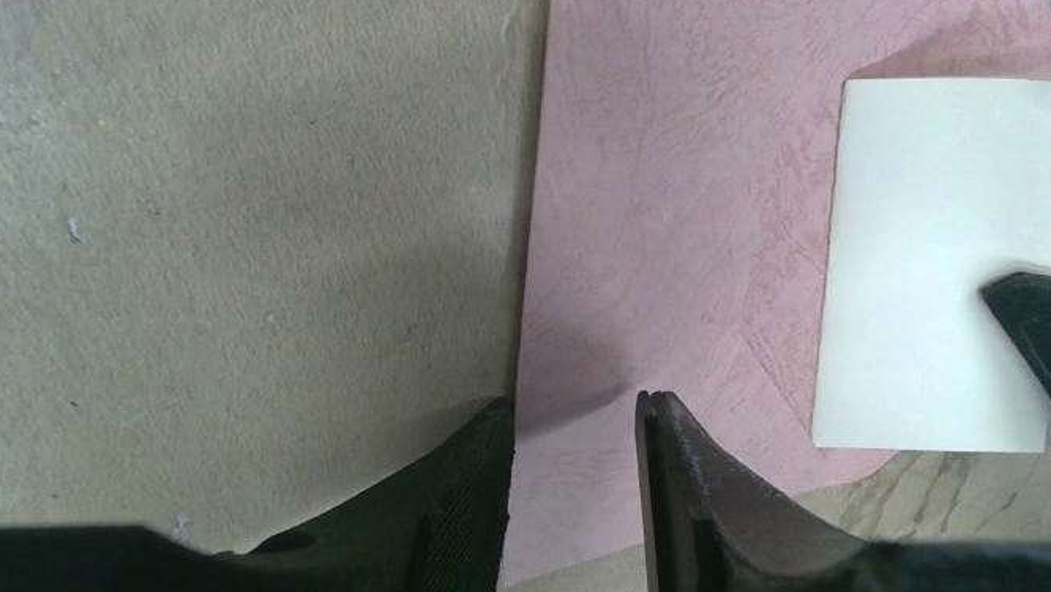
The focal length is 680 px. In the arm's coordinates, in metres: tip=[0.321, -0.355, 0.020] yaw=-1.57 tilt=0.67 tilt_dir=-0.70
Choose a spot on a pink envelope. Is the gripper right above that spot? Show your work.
Pink envelope: pixel (729, 7)
Where the gripper would land: (567, 383)
Error right in the image ≈ 0.037 m
Error up in the image ≈ 0.081 m
Image right, in the arm's axes = (cos(yaw), sin(yaw)) = (cos(-1.57), sin(-1.57)) = (0.001, -1.000)
Image up, in the arm's axes = (-sin(yaw), cos(yaw)) = (1.000, 0.001)
Move = error right × image right + error up × image up = 0.037 × (0.001, -1.000) + 0.081 × (1.000, 0.001) = (0.081, -0.037) m
New position = tip + move = (0.321, -0.355) + (0.081, -0.037) = (0.402, -0.392) m
Length of the move = √(0.081² + (-0.037)²) = 0.089 m
Lined up (within 0.02 m)? 0.089 ≥ 0.02, so no
